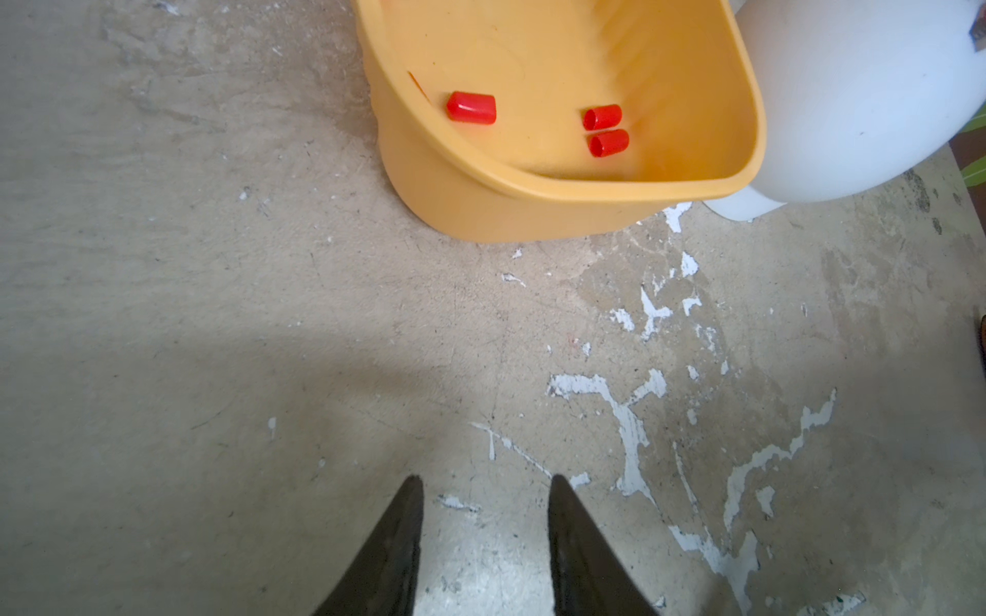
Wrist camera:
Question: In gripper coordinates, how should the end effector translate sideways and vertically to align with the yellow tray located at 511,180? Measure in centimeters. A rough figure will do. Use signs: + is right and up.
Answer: 1, 7

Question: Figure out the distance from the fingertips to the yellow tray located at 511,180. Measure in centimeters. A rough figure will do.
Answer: 8

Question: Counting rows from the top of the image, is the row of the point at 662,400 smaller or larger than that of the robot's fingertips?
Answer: smaller

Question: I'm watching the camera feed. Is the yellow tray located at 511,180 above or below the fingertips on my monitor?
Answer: above

